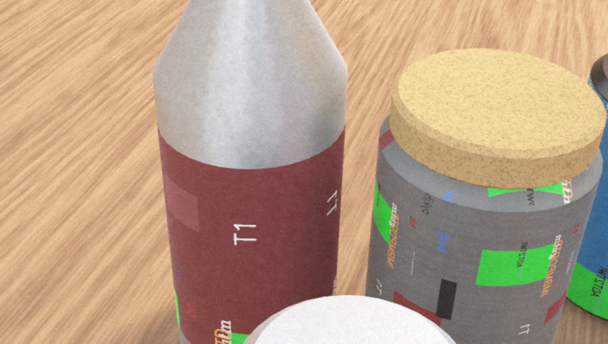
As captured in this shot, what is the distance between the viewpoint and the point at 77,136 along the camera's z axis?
1.578ft

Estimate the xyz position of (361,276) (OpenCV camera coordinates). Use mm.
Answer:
(27, 51, 386)

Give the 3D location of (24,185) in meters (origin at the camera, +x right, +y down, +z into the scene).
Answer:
(-0.153, 0.008, 0.440)

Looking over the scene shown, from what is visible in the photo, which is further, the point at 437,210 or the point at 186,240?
the point at 186,240

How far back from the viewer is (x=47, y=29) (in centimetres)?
59.9

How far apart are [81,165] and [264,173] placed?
22.2 centimetres

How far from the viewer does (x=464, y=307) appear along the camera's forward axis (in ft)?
0.891

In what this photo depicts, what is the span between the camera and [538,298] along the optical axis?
27.3cm

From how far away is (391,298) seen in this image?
291 mm

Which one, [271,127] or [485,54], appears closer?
[271,127]

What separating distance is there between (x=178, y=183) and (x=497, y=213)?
0.358 ft

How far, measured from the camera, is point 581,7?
649mm

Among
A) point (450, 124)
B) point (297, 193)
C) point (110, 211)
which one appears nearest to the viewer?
point (450, 124)

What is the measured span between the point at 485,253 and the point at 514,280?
1.6 centimetres

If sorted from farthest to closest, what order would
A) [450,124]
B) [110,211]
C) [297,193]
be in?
[110,211], [297,193], [450,124]

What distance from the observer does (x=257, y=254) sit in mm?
286

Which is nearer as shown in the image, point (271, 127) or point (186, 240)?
point (271, 127)

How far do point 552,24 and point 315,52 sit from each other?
1.361ft

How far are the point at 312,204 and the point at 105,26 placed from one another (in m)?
0.375

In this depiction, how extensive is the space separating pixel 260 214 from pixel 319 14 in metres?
0.380

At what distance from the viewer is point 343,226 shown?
16.42 inches

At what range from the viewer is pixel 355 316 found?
0.181m

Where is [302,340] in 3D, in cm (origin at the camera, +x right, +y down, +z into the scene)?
(0.0, 3.7, 17.4)
